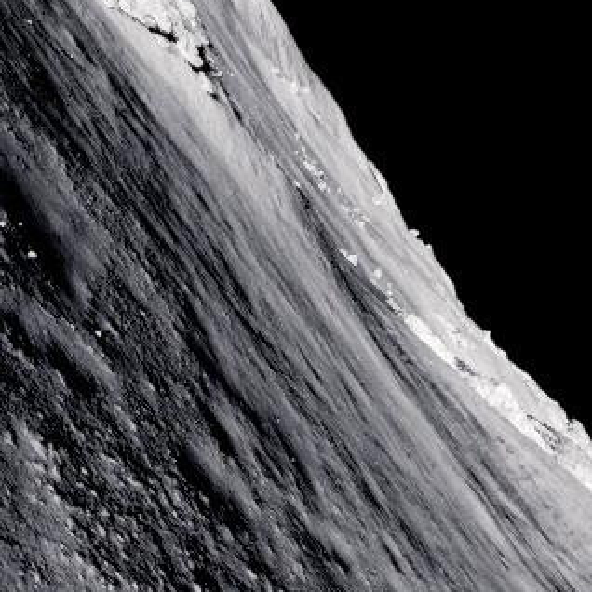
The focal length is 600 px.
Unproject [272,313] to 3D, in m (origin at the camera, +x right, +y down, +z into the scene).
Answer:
(-0.37, 0.38, 11.75)

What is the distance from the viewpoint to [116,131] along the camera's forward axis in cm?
1046

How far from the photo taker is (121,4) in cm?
1897

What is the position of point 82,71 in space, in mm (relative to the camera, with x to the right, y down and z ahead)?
(-3449, -3707, 11061)

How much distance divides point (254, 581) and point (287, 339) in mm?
6931

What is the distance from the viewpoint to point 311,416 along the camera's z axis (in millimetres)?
9574

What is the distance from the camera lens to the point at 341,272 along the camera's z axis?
25985 millimetres

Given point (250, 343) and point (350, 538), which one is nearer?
point (350, 538)

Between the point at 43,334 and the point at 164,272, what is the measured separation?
10.8 feet

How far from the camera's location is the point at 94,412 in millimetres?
4233

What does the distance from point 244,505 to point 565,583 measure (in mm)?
20396

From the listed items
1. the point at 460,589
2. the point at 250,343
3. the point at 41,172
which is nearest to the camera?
the point at 41,172

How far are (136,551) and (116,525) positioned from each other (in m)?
0.20

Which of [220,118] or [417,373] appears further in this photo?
[417,373]

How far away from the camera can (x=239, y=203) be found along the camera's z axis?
16.0 meters

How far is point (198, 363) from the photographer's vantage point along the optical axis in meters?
6.66

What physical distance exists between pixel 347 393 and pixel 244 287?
3604 millimetres

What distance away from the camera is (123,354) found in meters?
5.20

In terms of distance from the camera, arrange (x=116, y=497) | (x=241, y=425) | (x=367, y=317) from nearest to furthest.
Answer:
1. (x=116, y=497)
2. (x=241, y=425)
3. (x=367, y=317)

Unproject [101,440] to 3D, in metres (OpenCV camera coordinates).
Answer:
(-1.24, 0.97, 4.10)

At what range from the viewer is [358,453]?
1060 cm

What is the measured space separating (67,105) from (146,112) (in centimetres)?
511
